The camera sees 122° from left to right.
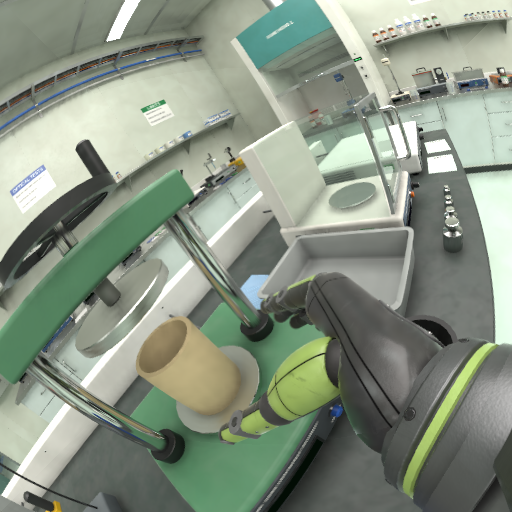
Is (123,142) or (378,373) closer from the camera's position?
(378,373)

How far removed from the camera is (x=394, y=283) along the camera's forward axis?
38.1 cm

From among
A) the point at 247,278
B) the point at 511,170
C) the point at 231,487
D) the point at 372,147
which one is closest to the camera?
the point at 231,487

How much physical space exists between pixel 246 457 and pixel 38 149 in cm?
294.6

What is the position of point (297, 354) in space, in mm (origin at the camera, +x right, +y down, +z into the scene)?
(18, 43, 98)

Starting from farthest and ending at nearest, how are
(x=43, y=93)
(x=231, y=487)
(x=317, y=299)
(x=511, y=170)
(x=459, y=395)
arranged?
(x=43, y=93)
(x=511, y=170)
(x=231, y=487)
(x=317, y=299)
(x=459, y=395)

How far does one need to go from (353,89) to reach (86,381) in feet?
11.271

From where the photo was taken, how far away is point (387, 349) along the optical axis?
67 millimetres

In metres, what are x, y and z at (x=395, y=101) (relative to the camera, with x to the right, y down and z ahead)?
(1.394, -1.544, 1.765)

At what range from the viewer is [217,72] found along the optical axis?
10.197 feet

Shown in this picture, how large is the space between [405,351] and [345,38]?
256.3 cm

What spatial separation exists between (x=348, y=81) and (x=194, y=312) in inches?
122.02

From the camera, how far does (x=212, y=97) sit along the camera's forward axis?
313.7cm

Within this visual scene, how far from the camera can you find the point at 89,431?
413 mm

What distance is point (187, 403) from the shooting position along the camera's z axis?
9.20 inches

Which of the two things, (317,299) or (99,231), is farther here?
(99,231)

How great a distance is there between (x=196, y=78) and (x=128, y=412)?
4.025 meters

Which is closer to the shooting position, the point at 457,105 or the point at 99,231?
the point at 99,231

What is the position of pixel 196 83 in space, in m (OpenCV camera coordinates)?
(-0.906, -2.627, 2.922)

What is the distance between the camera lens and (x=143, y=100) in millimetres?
2388

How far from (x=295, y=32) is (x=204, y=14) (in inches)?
83.23

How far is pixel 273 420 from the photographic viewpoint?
0.329ft

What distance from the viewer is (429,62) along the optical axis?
1.557 metres
